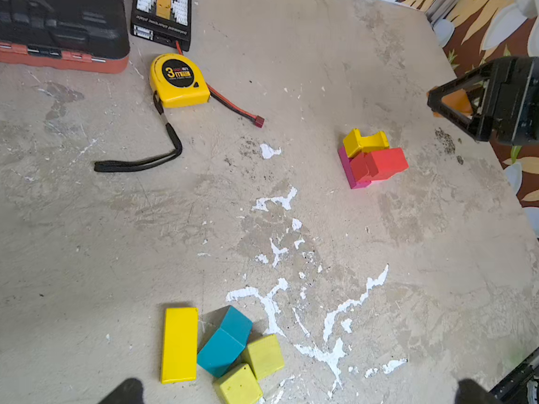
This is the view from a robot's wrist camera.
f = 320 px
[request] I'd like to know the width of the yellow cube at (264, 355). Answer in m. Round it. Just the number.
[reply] 0.03
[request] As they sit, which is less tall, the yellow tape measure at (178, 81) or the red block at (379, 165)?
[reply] yellow tape measure
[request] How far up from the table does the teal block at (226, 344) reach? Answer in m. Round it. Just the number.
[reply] 0.03
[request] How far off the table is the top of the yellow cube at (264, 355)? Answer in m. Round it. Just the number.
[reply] 0.03
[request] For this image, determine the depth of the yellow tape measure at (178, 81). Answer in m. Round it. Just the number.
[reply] 0.35
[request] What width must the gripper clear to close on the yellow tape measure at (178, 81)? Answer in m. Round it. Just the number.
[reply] 0.06
